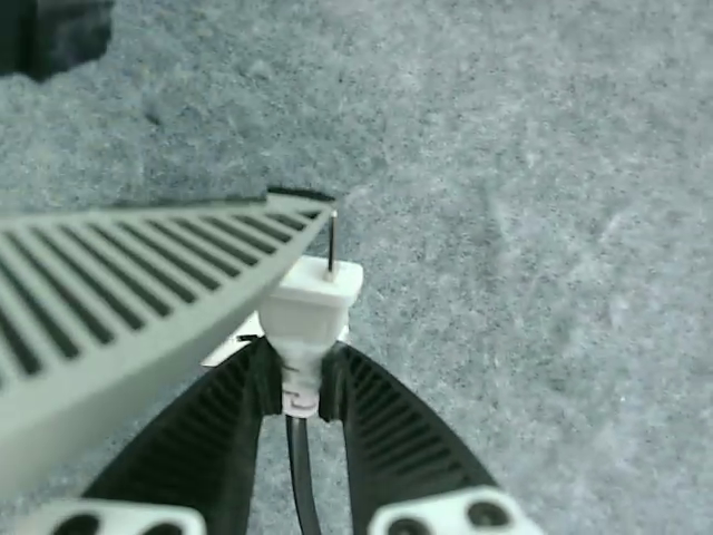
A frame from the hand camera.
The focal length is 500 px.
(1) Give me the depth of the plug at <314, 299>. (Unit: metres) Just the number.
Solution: 0.111
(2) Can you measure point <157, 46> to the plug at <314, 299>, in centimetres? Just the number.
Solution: 14.4
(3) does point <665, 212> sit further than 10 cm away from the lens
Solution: yes
